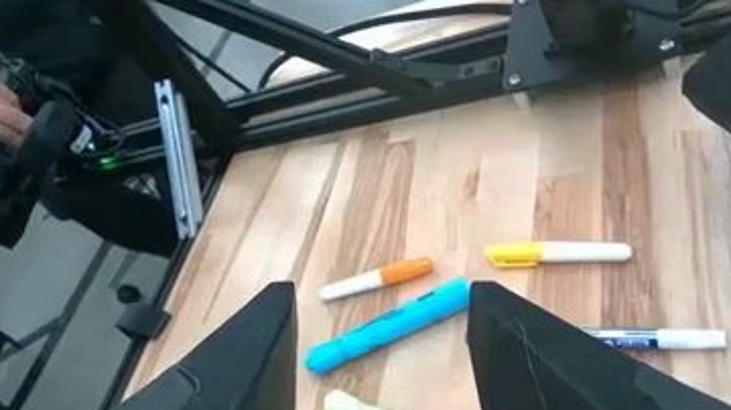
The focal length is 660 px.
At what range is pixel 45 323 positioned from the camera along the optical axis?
212.9cm

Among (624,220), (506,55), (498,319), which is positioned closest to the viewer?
(498,319)

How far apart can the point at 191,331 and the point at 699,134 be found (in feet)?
1.304

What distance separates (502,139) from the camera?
0.511 meters

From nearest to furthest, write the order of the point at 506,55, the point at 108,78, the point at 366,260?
the point at 366,260
the point at 506,55
the point at 108,78

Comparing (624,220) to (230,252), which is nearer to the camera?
(624,220)

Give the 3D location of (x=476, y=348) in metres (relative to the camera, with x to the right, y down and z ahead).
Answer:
(0.017, 0.022, 0.104)

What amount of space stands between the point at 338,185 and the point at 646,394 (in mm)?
502

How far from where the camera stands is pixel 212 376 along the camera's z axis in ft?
0.235

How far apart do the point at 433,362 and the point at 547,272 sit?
9.0 centimetres

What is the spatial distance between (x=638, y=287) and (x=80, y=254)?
89.61 inches

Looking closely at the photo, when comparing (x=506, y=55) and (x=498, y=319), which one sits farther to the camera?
(x=506, y=55)

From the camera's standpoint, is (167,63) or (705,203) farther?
(167,63)

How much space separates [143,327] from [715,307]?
0.423 metres

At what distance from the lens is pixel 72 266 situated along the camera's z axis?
7.512ft

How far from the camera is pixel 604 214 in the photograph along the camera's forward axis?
1.400 feet

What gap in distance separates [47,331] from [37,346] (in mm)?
53

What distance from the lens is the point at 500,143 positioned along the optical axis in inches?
20.11

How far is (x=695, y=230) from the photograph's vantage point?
391 millimetres

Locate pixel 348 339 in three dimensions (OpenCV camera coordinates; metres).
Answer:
(-0.012, 0.088, 0.433)

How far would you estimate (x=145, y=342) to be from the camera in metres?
0.551

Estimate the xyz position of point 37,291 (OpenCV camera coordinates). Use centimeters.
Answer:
(-117.9, 31.1, 228.6)

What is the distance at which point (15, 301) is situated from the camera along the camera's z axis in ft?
7.610
